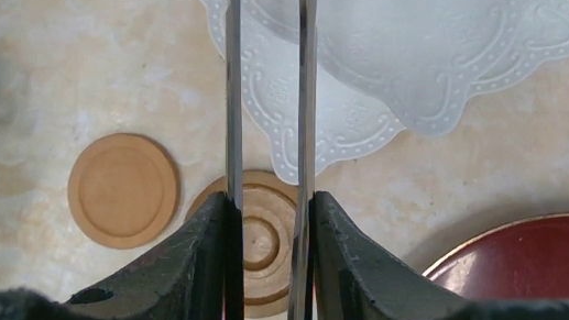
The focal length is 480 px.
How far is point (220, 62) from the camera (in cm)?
37.5
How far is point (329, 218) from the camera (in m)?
0.12
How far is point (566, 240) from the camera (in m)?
0.34
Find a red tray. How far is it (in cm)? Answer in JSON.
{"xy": [568, 254], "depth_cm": 34.0}
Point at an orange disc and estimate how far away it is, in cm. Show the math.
Position in the image: (124, 174)
Edge pixels: (123, 134), (123, 247)
Span in pixels = 247 - 134 = 113 px
True span ≈ 8.8 cm
Depth = focal length * true span / span in pixels = 480 * 8.8 / 113 = 37.4 cm
